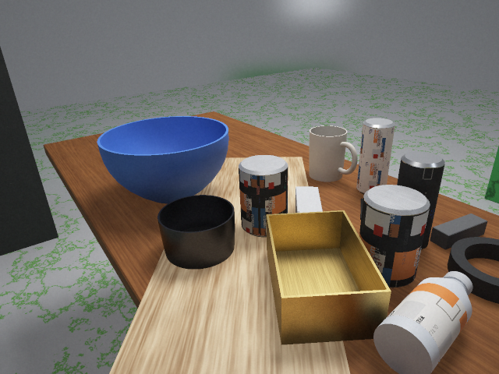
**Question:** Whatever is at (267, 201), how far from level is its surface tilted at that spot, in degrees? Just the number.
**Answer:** 90

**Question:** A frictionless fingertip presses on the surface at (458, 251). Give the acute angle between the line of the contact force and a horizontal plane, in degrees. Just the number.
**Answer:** 90

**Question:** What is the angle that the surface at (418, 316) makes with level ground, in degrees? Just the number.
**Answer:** 2

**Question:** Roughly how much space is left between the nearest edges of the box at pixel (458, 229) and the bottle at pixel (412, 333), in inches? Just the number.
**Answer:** 4.1

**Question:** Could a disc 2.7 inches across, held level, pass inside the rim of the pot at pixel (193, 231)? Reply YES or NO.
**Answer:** YES.

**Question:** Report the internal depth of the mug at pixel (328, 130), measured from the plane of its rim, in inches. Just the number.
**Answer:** 3.5

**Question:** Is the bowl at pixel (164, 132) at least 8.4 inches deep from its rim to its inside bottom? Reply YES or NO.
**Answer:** NO.

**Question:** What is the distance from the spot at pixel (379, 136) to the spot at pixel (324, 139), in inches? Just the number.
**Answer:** 4.3

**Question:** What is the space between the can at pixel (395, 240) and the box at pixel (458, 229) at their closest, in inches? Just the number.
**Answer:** 2.8

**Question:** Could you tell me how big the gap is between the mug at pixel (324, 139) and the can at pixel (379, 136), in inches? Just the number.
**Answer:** 0.2

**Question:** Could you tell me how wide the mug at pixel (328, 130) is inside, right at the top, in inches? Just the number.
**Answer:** 2.7

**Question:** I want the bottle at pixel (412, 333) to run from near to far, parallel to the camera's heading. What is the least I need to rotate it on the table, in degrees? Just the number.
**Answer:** 48

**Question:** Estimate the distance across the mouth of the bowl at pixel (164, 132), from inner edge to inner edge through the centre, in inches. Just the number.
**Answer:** 8.7

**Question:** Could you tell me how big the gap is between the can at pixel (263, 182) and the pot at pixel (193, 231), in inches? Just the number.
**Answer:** 0.8

